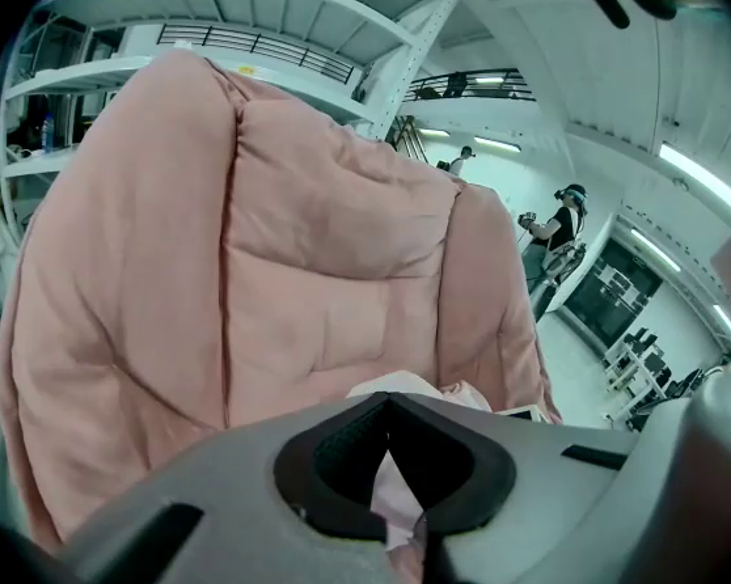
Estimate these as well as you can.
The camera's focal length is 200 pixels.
Which sits closer to the camera, the surface at (x=430, y=279) or the person at pixel (x=562, y=227), in this frame? Reply in plain English.
=> Closer: the surface at (x=430, y=279)
is the surface at (x=343, y=157) further away than 500 millimeters from cam
=> no
Which lies at the greater depth: the surface at (x=279, y=178) or the surface at (x=389, y=211)? Reply in plain English.
=> That's the surface at (x=389, y=211).
